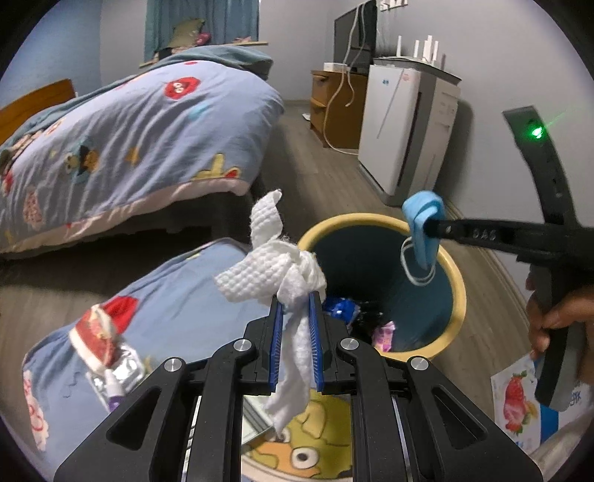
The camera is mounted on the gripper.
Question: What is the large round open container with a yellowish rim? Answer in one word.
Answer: Bin

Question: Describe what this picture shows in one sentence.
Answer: In a bedroom, a black gripper holds a crumpled white tissue near an open bin while another gripper, held by a hand, holds a light blue face mask above it.

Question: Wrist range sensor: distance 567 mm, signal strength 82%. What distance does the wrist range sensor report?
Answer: 567 mm

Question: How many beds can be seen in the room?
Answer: Just one

Question: For the point at column 390, row 247 and the spot located at column 167, row 308, which is farther from the camera?
Answer: point at column 390, row 247

